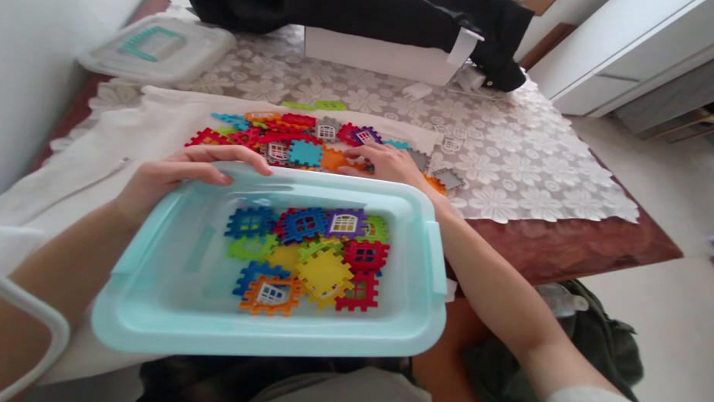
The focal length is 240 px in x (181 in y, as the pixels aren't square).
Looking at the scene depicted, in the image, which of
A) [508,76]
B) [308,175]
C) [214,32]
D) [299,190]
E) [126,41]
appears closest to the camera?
[308,175]

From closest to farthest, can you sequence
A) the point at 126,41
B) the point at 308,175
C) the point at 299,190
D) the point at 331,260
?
the point at 308,175
the point at 299,190
the point at 331,260
the point at 126,41

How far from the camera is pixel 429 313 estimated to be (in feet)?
0.689

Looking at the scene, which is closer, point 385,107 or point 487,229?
point 487,229

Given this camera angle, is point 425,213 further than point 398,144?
No

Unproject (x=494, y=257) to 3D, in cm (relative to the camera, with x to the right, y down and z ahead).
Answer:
(16.4, 8.7, 30.5)

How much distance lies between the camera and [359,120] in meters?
0.423

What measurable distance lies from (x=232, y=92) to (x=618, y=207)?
80.5 centimetres

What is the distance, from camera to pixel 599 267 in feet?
1.398

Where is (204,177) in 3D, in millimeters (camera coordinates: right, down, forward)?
(-130, -27, 206)

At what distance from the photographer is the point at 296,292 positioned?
27.2 centimetres

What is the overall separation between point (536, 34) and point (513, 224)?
2400 mm

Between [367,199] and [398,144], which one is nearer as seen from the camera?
[367,199]

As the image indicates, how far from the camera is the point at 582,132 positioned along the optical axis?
7.238ft

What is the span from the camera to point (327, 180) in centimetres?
24.7

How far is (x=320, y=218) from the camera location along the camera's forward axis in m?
0.310

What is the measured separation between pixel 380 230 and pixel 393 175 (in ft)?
0.313

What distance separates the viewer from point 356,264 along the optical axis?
1.021 ft

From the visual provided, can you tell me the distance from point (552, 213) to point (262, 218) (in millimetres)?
491

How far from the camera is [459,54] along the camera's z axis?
16.43 inches

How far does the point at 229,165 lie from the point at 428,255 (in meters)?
0.214

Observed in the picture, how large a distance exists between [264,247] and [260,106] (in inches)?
11.64

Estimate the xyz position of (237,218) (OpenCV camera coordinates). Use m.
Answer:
(-0.152, 0.029, 0.318)
